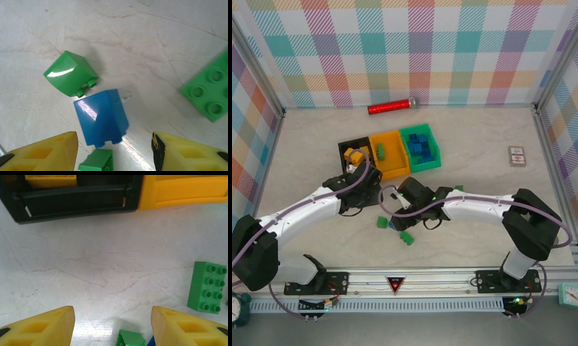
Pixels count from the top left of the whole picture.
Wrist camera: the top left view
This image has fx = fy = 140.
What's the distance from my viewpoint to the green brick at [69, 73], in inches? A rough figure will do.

roughly 5 inches

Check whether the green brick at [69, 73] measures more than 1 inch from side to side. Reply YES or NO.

YES

